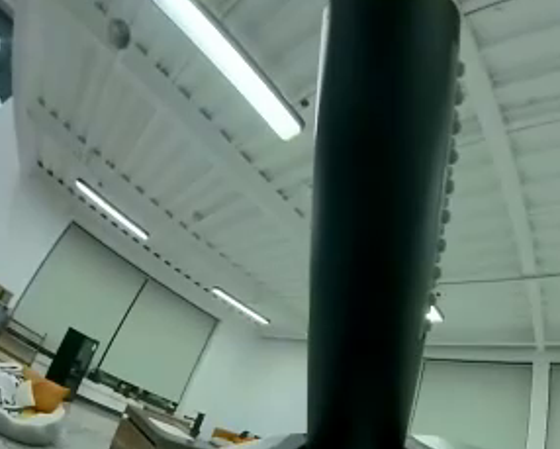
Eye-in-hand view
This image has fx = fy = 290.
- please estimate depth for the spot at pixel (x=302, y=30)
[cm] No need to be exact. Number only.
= 170
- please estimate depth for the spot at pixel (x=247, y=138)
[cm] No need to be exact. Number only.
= 256
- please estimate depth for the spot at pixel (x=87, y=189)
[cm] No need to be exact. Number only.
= 376
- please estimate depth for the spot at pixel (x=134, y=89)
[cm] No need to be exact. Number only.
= 262
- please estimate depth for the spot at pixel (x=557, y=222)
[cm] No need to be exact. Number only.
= 166
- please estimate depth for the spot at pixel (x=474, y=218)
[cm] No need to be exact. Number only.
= 207
